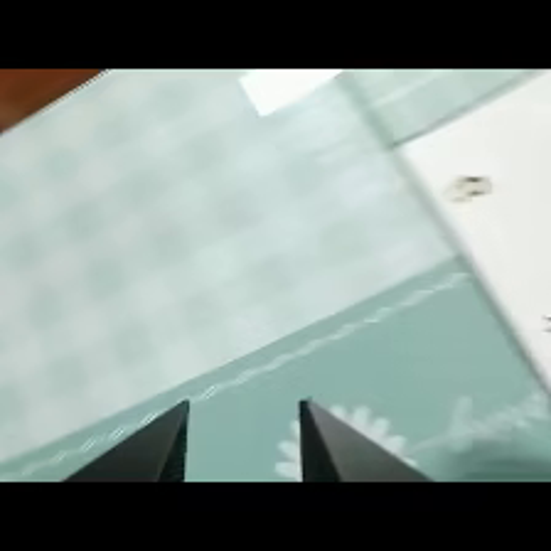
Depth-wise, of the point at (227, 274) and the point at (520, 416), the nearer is the point at (520, 416).
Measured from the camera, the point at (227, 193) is 23.1 inches away.
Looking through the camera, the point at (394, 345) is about 20.1 inches away.
